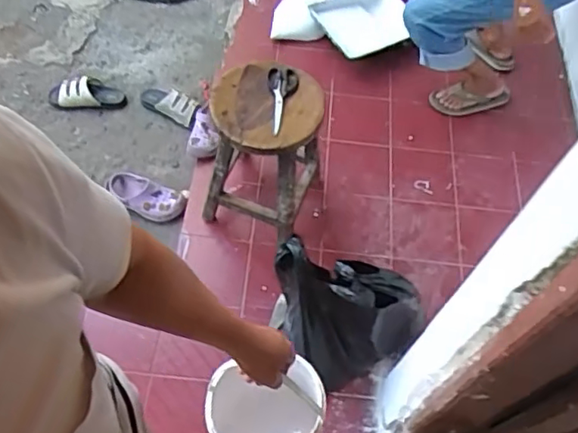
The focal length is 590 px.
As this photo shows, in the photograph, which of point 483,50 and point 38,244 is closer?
point 38,244

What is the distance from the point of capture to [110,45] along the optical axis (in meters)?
2.521

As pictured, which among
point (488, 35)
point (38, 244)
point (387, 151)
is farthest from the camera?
point (488, 35)

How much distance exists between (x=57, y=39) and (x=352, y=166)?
4.969ft

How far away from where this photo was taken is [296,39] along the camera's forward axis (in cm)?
247.4

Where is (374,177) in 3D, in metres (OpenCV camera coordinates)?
(0.288, -0.131, 1.984)

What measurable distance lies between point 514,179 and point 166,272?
5.314ft

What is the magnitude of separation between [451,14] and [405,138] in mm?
440

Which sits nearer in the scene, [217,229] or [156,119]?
[217,229]

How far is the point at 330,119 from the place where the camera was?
2.090 meters

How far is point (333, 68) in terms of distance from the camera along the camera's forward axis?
88.90 inches

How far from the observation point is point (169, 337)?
1563 mm

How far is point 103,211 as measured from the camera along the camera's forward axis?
434 mm

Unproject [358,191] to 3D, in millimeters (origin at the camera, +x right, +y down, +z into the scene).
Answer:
(228, -82, 1925)

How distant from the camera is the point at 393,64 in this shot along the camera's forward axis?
2200mm

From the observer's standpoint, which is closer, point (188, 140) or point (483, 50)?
point (188, 140)

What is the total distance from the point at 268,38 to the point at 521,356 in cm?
202.1

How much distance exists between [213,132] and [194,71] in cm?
54.8

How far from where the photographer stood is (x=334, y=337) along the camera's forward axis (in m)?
1.441

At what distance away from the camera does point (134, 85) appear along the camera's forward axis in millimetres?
2372

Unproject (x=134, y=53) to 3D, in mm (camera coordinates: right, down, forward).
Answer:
(-647, -682, 2476)

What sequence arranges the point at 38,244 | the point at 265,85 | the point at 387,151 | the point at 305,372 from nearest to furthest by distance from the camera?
the point at 38,244 → the point at 305,372 → the point at 265,85 → the point at 387,151

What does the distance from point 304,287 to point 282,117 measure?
462 mm
